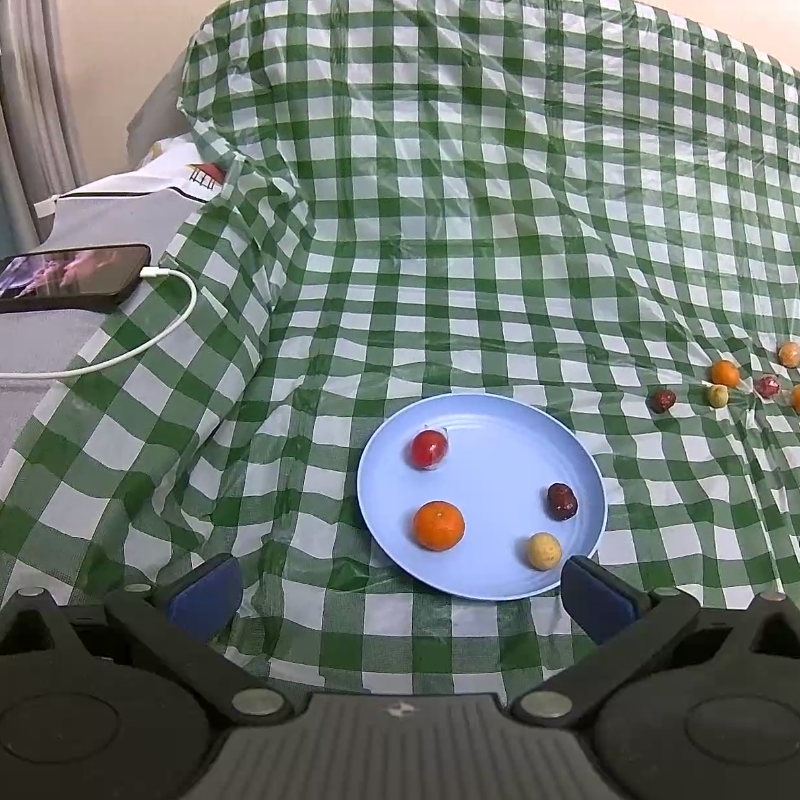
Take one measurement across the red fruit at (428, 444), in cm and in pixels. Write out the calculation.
Actual size ≈ 3.3 cm
Opposite edges: (428, 429), (428, 469)
Size in pixels = 469 - 429 = 40 px
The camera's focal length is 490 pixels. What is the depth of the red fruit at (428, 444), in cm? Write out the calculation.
Depth = focal length * actual size / size in pixels = 490 * 3.3 / 40 = 40.4 cm
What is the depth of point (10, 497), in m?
0.19
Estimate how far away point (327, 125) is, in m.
0.55
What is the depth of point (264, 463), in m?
0.40
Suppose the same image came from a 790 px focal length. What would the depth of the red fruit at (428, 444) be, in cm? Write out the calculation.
Depth = focal length * actual size / size in pixels = 790 * 3.3 / 40 = 65.2 cm
